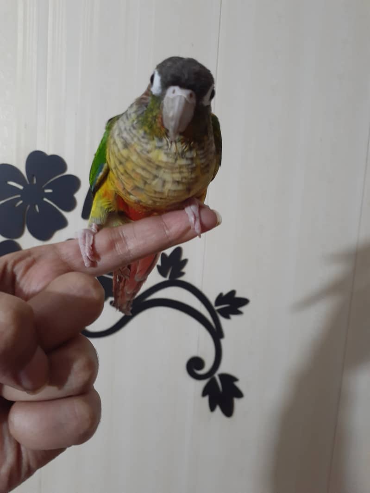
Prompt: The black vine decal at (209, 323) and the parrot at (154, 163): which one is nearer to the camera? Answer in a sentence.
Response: That would be the parrot.

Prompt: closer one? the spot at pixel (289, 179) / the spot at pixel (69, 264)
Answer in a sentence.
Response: I'd say the spot at pixel (69, 264).

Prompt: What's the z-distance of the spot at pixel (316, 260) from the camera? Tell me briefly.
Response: Approximately 34.0 centimeters.

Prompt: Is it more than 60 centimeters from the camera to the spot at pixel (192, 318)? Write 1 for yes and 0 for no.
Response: 0

